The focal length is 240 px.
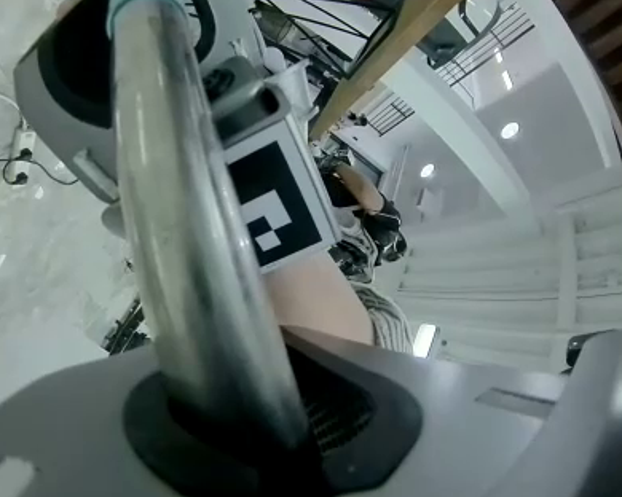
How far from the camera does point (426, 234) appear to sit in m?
3.098

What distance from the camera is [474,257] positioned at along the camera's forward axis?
93.74 inches

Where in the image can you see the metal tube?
[181,201]

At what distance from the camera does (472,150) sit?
1.566m

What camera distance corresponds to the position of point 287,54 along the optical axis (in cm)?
150.9

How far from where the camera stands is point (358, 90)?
1.589ft

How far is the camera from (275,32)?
1.295m

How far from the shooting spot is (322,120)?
65.8cm

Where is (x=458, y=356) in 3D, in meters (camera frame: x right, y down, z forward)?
(1.328, 0.976, 2.020)

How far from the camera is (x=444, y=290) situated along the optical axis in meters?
2.513
